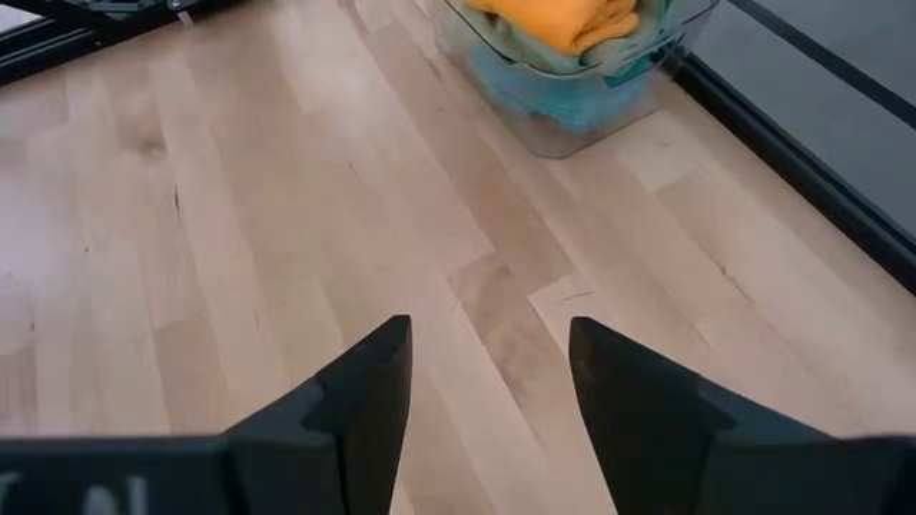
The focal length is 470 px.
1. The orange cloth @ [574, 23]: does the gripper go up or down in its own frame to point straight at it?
up
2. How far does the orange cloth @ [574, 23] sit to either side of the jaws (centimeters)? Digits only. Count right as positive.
7.9
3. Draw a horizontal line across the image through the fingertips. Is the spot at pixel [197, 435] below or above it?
below
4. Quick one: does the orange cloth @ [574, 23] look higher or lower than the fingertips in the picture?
higher
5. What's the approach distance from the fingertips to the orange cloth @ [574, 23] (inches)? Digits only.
11.7
